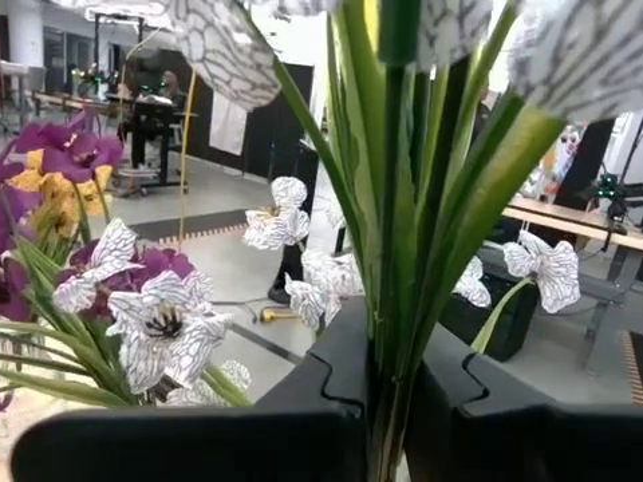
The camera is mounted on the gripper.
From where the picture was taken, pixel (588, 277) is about 98.8 in away.
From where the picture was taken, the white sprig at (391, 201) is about 2.8 in away.
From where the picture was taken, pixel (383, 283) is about 3.0 in away.
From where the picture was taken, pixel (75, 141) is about 8.3 in away.
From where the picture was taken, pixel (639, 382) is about 97.7 in away.
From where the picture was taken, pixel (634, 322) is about 133.2 in away.
